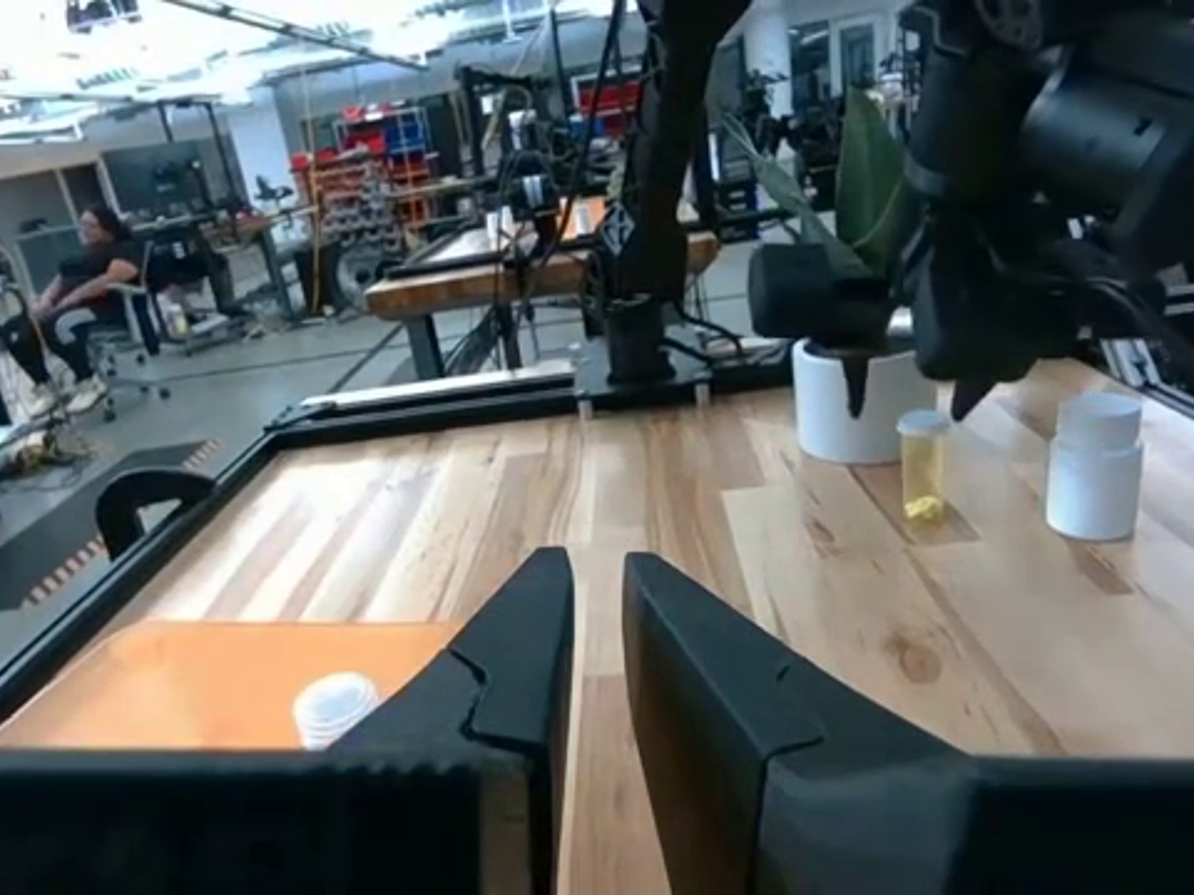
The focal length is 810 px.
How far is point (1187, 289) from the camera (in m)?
0.714
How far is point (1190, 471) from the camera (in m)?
0.476
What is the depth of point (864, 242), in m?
0.514
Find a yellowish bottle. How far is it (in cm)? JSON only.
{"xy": [926, 466], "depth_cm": 46.2}
